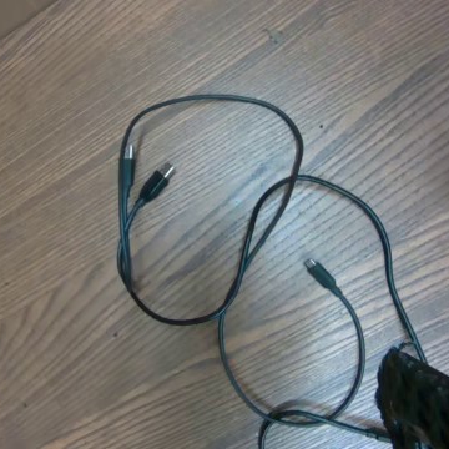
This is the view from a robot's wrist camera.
Which way to the small plug @ (156, 182) from the tool tip, left or right?
Answer:
left
What advance is still needed to bring the fingertips level with the small plug @ (156, 182) in centimeters? Number only.
Answer:
28.4
